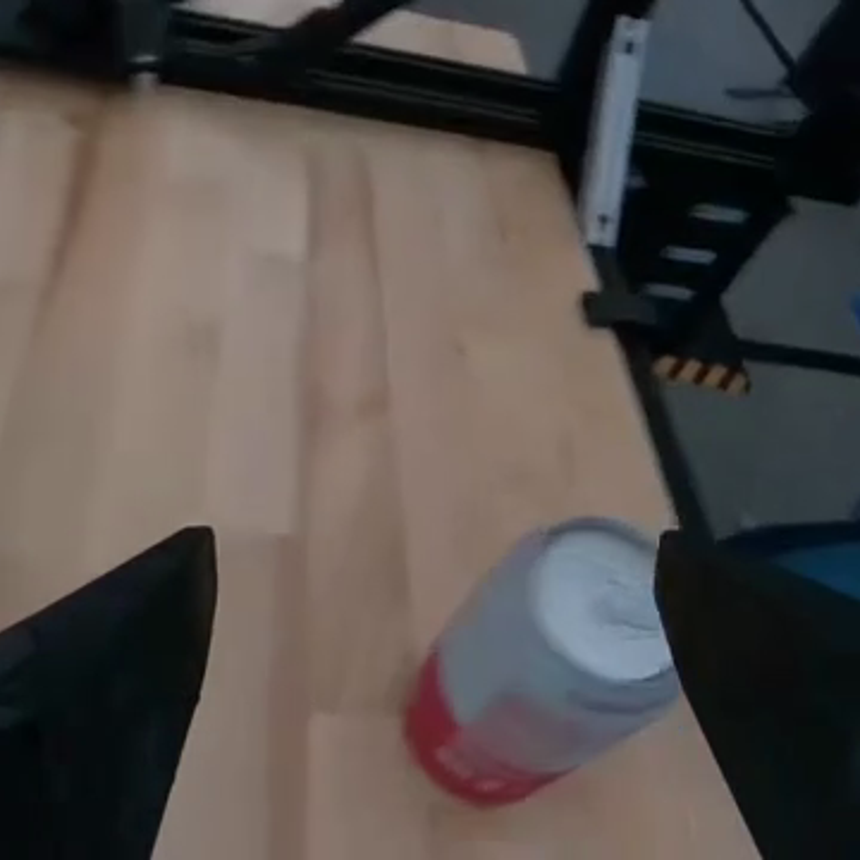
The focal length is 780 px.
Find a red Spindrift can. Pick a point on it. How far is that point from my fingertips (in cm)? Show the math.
Where the fingertips would meet: at (449, 573), depth ≈ 11.0 cm
Red Spindrift can: at (545, 679), depth ≈ 21.8 cm
Ahead = object depth - fingertip depth = 21.8 - 11.0 = 10.8 cm
Right of the fingertips ≈ 3.7 cm
Down from the fingertips ≈ 4.9 cm
Distance = √(ahead² + right² + down²) = √(10.8² + 3.7² + 4.9²) = 12.4 cm
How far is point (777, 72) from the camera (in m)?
3.079
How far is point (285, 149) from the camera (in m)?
0.533
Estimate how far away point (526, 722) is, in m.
0.232
